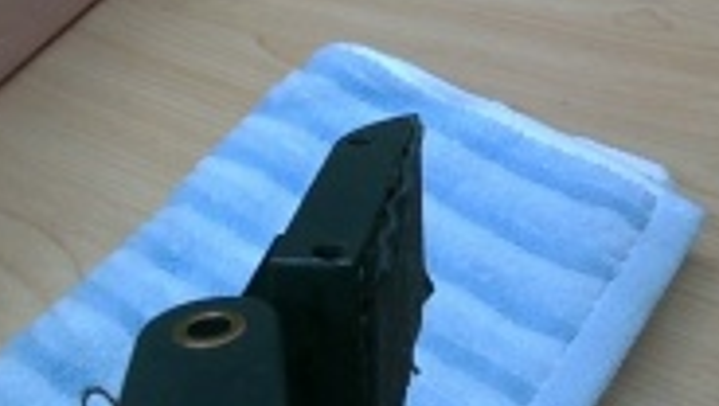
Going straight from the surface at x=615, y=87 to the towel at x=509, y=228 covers 8 centimeters.
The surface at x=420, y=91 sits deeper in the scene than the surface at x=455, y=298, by 4 centimeters.
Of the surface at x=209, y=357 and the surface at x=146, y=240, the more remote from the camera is the surface at x=146, y=240.
